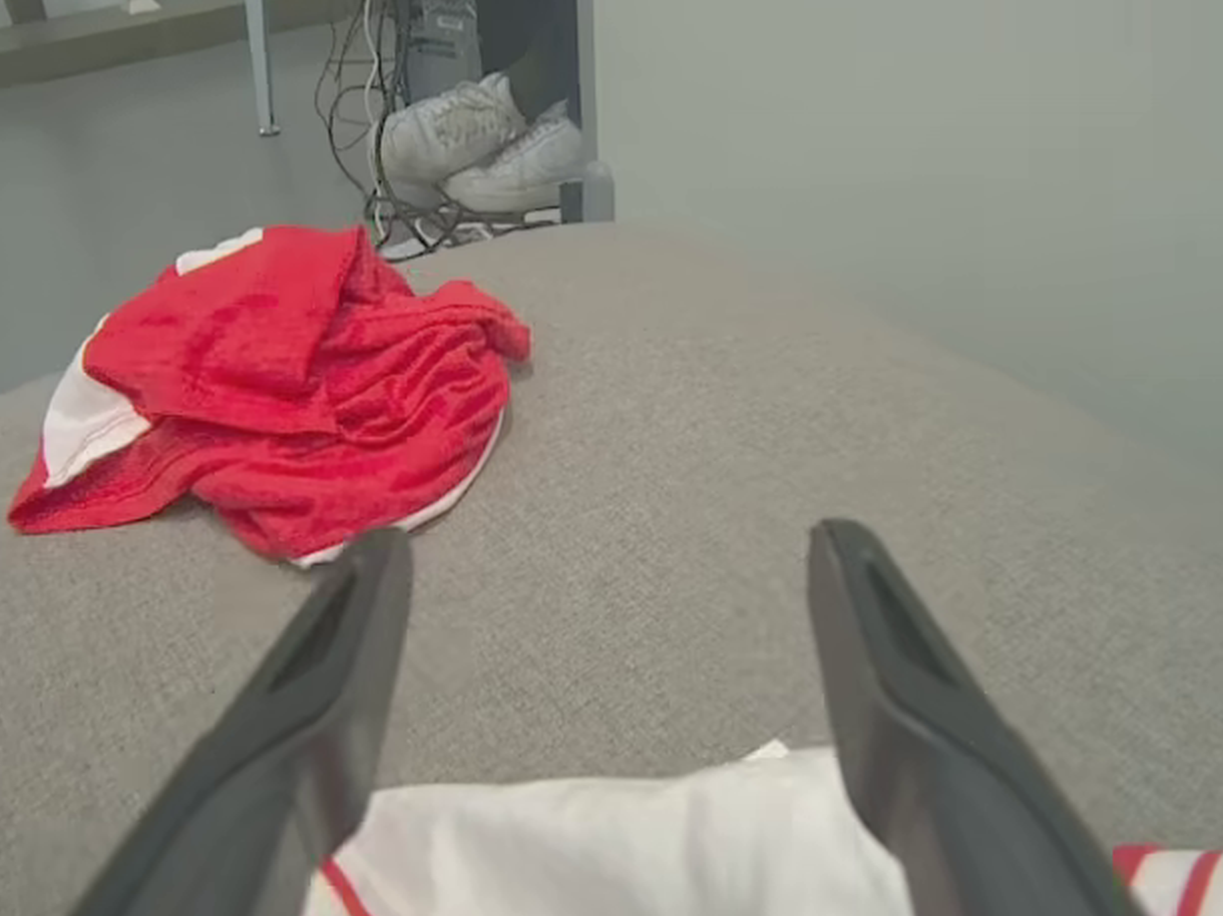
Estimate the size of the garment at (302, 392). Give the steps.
Real size ≈ 16.8 cm
Edges: (70, 367), (503, 415)
Apparent size = √((503 - 70)² + (415 - 367)²) = 436 px
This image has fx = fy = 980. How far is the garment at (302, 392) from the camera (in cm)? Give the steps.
Depth = focal length · real size / apparent size = 980 · 16.8 / 436 = 37.8 cm
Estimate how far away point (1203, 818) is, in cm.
24.0
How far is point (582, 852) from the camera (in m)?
0.180
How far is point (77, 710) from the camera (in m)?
0.287
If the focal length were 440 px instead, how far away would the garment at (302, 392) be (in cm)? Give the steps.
Depth = focal length · real size / apparent size = 440 · 16.8 / 436 = 17.0 cm
